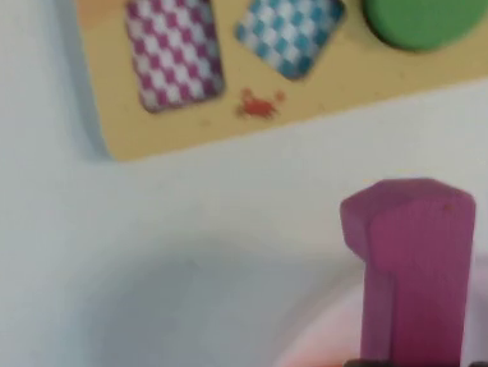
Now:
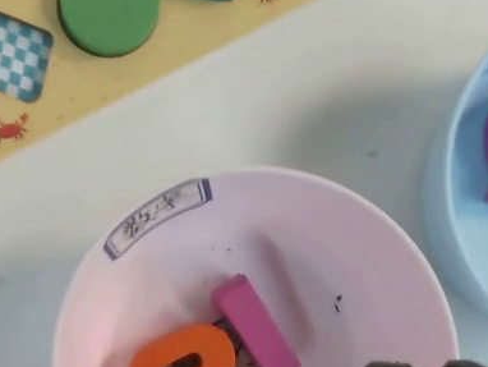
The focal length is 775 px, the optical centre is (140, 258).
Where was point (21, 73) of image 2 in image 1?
[290, 41]
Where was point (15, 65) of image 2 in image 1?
[288, 30]
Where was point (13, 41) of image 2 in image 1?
[295, 1]
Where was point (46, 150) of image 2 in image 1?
[290, 138]
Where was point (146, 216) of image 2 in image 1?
hidden
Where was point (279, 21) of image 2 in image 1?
out of view
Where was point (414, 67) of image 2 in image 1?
out of view
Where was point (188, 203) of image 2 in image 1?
hidden
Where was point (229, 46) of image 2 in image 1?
out of view
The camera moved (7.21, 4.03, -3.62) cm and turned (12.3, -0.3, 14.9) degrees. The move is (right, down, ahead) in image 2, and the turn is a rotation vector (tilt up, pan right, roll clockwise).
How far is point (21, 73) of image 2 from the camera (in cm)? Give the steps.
In image 1: (290, 41)
Lens distortion: small
With the camera's turn undone = (290, 41) rotated by (-12.3, 0.3, -14.9) degrees = (251, 181)
Shift in x = 251 - 21 = 230 px
Pixels from centre = 251 - 140 = 111 px
Depth = (focal length × move right - pixels from centre × move ahead) / shift = (775 × 7.21 - 111 × (-3.62)) / 230 = (5587.75 - (-401.82)) / 230 = 5989.57 / 230 = 26.0 cm
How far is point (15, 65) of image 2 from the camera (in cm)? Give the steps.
In image 1: (288, 30)
Lens distortion: small
With the camera's turn undone = (288, 30) rotated by (-12.3, 0.3, -14.9) degrees = (246, 171)
Shift in x = 246 - 15 = 231 px
Pixels from centre = 246 - 140 = 106 px
Depth = (focal length × move right - pixels from centre × move ahead) / shift = (775 × 7.21 - 106 × (-3.62)) / 231 = (5587.75 - (-383.72)) / 231 = 5971.47 / 231 = 25.9 cm
